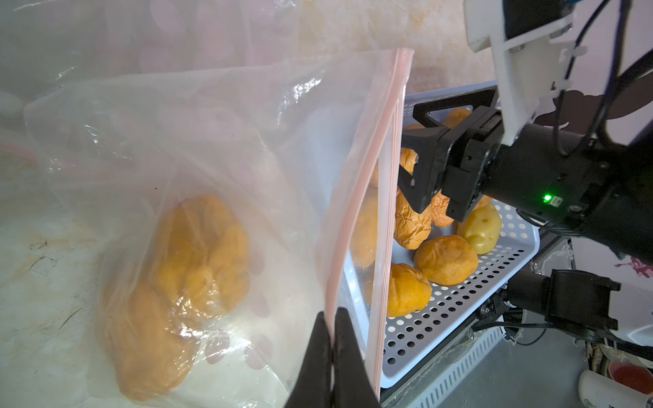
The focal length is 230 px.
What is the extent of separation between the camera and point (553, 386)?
1.675 feet

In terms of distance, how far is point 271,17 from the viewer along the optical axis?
0.877ft

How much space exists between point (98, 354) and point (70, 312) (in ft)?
0.130

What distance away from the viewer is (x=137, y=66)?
0.682 ft

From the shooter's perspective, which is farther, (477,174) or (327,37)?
(327,37)

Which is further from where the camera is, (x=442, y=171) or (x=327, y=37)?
(x=327, y=37)

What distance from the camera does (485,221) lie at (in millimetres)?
352

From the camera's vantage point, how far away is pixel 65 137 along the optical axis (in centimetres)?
18.6

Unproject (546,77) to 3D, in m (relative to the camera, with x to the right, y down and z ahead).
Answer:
(0.128, -0.065, 0.134)

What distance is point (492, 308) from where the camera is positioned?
41.0 cm

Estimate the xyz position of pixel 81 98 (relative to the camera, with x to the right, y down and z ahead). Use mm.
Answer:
(-208, -76, 191)

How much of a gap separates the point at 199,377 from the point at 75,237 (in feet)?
0.514

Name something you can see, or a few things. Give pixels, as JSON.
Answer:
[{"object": "zipper bag", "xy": [219, 134]}]

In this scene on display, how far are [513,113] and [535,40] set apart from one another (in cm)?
3.6

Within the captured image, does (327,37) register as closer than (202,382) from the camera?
No

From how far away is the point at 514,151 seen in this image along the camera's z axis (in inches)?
6.27

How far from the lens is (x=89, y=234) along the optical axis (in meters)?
0.190

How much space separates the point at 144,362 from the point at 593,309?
52.5 centimetres
